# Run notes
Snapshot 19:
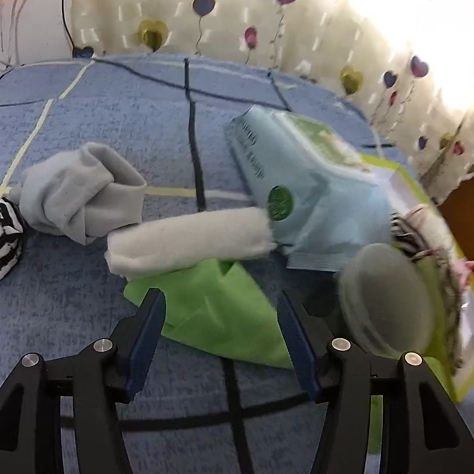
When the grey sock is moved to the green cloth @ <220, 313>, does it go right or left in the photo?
right
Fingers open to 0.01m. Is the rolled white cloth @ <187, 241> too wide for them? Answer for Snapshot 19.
yes
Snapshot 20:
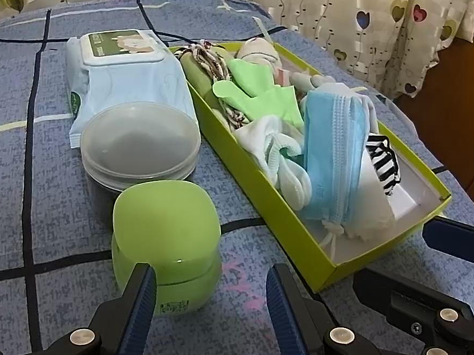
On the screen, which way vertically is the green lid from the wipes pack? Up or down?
down
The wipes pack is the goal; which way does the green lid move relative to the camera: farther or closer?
farther
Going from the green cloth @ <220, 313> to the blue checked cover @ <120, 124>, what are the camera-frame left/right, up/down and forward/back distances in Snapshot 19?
0.10m to the left / 0.15m up / 0.11m forward
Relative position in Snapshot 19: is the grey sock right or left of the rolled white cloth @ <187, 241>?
left
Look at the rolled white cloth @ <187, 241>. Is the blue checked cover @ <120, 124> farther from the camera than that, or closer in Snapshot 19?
farther
